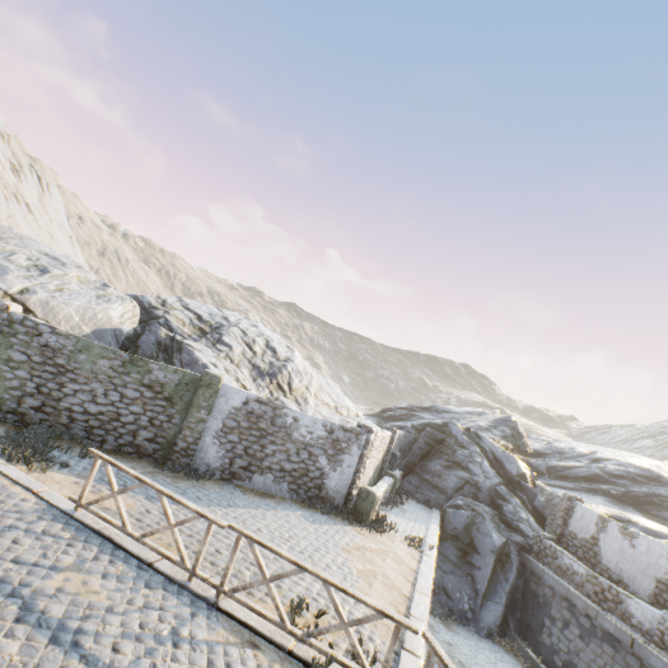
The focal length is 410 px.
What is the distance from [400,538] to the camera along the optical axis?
13958 mm

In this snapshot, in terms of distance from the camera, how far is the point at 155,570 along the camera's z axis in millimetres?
7054

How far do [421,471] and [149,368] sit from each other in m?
16.5

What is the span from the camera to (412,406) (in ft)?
113

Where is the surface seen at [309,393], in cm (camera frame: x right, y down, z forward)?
(-140, 351, 2325)

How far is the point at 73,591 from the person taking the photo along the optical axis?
5852mm

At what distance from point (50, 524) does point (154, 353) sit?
8.72 m

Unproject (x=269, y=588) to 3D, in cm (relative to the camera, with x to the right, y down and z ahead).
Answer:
(-108, 424, 662)

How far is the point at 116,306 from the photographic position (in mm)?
16319

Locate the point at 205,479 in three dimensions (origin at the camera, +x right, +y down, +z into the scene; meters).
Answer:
(-4.11, 4.67, 12.80)

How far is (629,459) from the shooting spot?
29.6 meters

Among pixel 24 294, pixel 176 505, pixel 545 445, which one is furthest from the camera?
pixel 545 445

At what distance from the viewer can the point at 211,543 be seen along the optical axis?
876 cm

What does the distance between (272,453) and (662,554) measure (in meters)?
13.9

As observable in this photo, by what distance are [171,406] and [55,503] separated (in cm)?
500

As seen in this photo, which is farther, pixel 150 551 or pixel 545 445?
pixel 545 445

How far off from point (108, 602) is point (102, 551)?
1.41 m

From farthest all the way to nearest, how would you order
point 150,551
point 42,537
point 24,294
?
point 24,294
point 150,551
point 42,537

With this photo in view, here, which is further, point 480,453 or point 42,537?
point 480,453

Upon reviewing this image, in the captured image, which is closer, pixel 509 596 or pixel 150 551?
pixel 150 551

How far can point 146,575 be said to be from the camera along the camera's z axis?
22.4 ft

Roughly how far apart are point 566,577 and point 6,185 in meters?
56.6

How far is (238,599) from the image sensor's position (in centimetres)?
670
